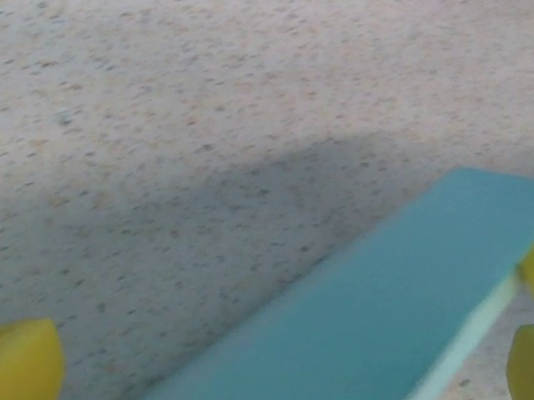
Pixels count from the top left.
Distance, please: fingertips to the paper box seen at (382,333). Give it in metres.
The distance from the fingertips to the paper box seen at (382,333) is 0.038 metres.

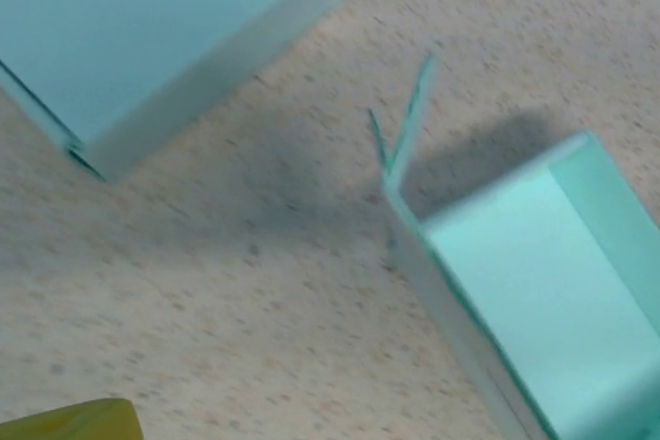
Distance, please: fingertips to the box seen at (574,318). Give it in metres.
The distance from the fingertips to the box seen at (574,318) is 0.199 metres.

